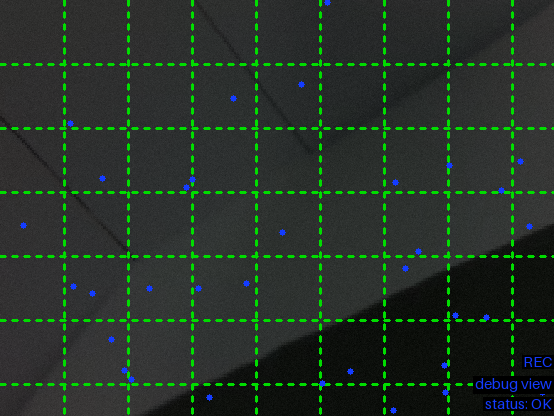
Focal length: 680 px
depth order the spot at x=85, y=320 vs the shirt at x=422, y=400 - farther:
the spot at x=85, y=320
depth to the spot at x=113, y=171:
1.151 meters
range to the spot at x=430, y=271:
0.510 meters
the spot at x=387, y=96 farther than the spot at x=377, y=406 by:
0.557 meters
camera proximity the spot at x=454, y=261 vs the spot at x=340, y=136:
the spot at x=454, y=261
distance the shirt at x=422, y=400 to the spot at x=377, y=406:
0.035 meters
